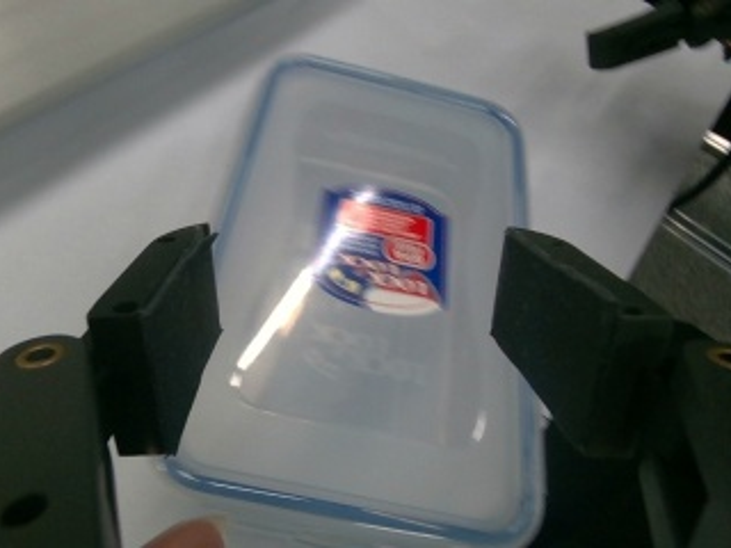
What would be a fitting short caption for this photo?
Clear plastic container between gripper jaws
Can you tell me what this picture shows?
A translucent rectangular plastic container with a blue rim and a red, white and blue label sits on a pale surface between two black gripper jaws, with part of a fingertip visible at the bottom edge.
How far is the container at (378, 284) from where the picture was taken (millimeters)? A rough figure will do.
259
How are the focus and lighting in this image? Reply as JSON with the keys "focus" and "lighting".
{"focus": "soft and somewhat blurry", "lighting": "dim overall, with bright glare reflecting off the plastic"}
